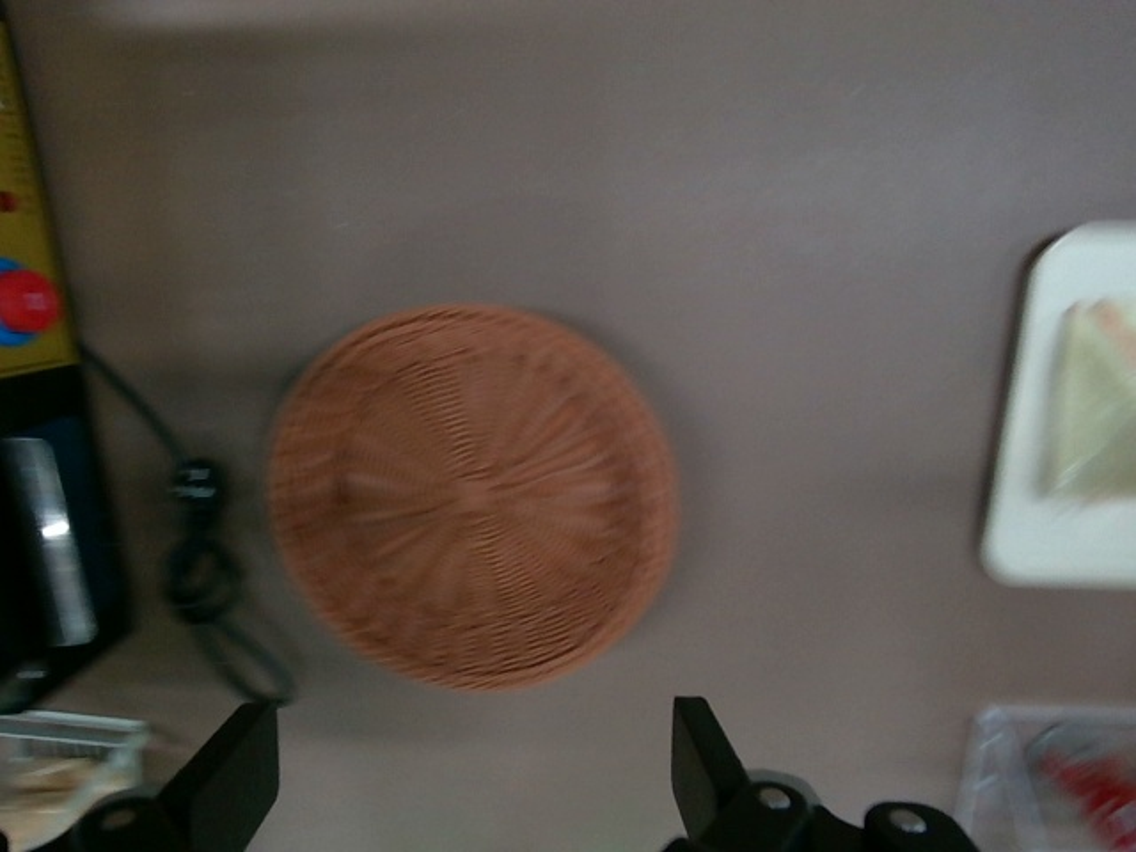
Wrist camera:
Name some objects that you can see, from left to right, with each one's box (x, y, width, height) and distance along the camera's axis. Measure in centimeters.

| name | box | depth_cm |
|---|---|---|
| clear plastic container | [0, 712, 149, 140] | 62.0 |
| yellow and black machine | [0, 7, 130, 705] | 48.4 |
| round wicker basket | [268, 305, 408, 384] | 53.5 |
| clear plastic container | [955, 706, 181, 146] | 58.4 |
| white rectangular tray | [982, 222, 154, 366] | 52.7 |

